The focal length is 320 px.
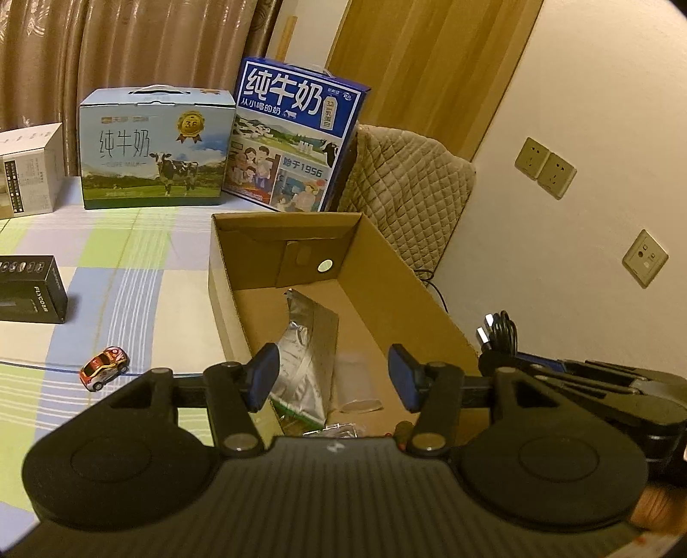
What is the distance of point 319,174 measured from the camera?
0.567m

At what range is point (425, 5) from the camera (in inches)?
19.03

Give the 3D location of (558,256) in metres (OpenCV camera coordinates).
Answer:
(0.527, -0.046, 0.633)

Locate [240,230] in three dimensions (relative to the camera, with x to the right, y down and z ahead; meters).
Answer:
(-0.115, -0.055, 0.374)

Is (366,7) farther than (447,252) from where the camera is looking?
No

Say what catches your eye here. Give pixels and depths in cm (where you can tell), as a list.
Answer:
- crumpled silver foil bag [309,344]
- open cardboard box [430,301]: 35.4 cm
- small toy car [103,368]: 27.2 cm
- white carton [26,168]
- black carton [30,288]

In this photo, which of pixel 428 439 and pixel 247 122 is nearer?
pixel 428 439

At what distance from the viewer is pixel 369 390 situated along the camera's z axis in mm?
387

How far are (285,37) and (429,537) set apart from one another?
3.431 ft

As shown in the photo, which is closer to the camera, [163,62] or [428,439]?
[428,439]

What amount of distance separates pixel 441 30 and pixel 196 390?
788mm

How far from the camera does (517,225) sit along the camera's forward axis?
73.9 cm

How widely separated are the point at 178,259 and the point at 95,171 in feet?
0.755

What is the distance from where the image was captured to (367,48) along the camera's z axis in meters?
0.539

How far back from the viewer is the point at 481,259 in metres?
0.856

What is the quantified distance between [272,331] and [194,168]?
323mm

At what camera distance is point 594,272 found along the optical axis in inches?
21.42

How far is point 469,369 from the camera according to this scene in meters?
0.308
